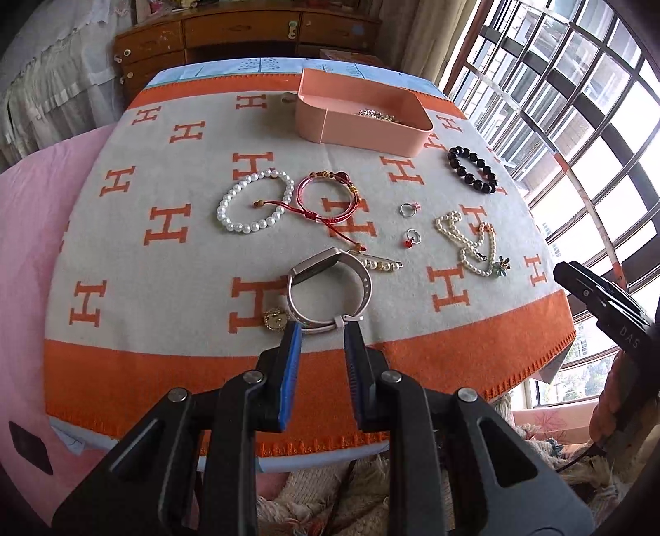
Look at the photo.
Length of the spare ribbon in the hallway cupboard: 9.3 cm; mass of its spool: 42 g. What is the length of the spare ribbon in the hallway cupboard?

The spare ribbon is 9.3 cm long.

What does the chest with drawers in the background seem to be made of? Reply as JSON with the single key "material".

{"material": "wood"}

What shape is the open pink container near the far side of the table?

Rectangular with rounded corners

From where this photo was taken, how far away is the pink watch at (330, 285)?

208 millimeters

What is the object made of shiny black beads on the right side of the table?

It is a beaded bracelet.

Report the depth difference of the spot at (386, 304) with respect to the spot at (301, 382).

38 millimeters

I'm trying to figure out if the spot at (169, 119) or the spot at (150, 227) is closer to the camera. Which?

The spot at (150, 227)

